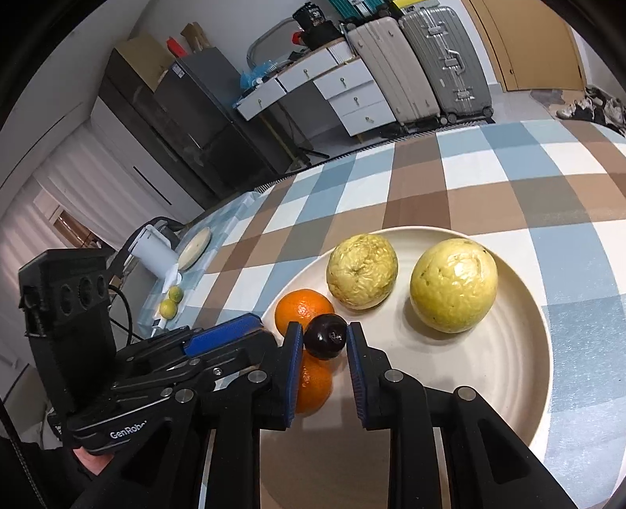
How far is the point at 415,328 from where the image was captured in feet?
0.448

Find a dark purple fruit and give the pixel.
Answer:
(326, 335)

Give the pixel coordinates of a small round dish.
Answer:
[195, 248]

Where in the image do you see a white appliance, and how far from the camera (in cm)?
(153, 255), 89.3 cm

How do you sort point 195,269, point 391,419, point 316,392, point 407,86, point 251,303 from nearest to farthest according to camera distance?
point 391,419 < point 316,392 < point 251,303 < point 195,269 < point 407,86

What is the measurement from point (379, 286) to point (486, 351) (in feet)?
0.251

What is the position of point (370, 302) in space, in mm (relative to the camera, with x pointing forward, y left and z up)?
(149, -36, -30)

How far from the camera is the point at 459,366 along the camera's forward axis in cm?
10.5

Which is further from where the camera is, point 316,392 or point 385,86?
point 385,86

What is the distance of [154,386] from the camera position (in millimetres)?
90

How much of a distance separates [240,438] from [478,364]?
0.121m

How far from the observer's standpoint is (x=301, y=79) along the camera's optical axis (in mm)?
1264

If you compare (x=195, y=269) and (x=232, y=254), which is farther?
(x=195, y=269)

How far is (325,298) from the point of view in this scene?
0.526 feet

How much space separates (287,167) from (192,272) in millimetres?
1561

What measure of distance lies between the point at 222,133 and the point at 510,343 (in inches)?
84.31

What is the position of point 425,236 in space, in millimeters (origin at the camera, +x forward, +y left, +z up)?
(154, -77, 13)

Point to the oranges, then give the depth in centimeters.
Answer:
[302, 309], 15.3 centimeters

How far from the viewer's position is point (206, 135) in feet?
5.906

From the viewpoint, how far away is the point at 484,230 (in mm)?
152

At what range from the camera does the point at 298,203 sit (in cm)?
36.0
